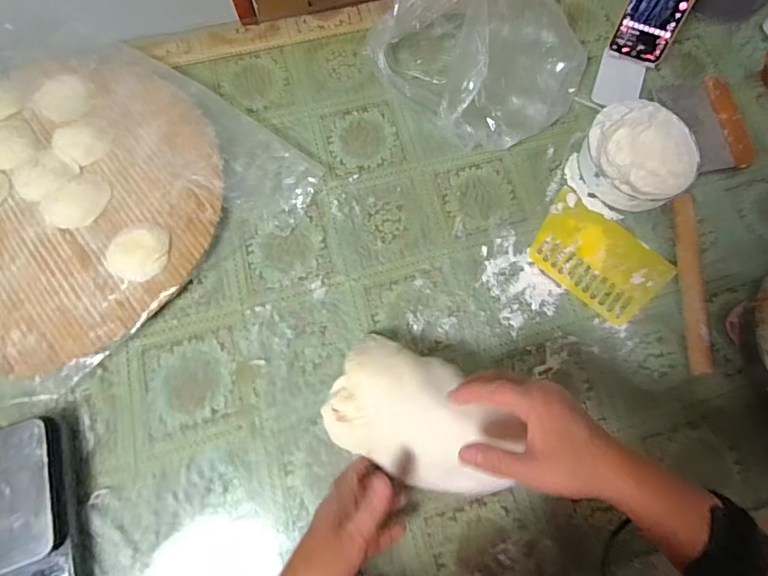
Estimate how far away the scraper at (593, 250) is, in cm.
60.5
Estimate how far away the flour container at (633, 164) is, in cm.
62.5
